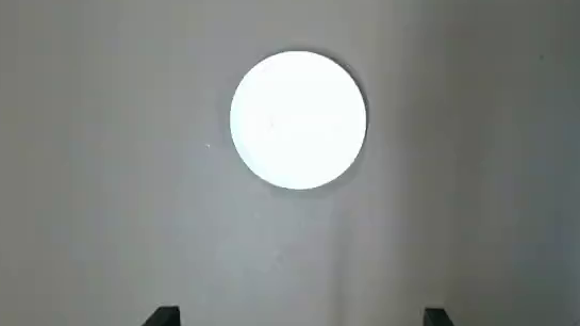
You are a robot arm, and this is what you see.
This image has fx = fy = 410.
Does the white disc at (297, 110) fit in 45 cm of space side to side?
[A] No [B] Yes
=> B
